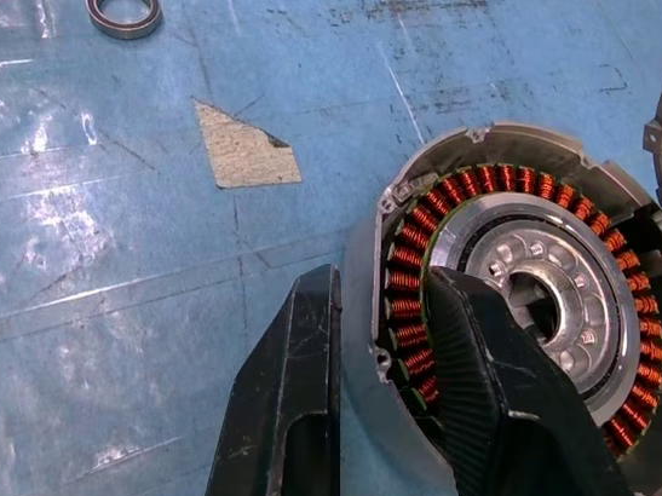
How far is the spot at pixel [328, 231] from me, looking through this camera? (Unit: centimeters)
Roughly 13.8cm.

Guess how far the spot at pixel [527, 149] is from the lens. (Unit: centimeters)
Roughly 12.7cm.

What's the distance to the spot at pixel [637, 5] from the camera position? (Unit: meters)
Roughly 0.221m.

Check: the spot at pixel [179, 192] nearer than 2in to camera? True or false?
False.

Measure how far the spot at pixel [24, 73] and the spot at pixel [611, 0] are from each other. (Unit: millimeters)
Roughly 240mm.

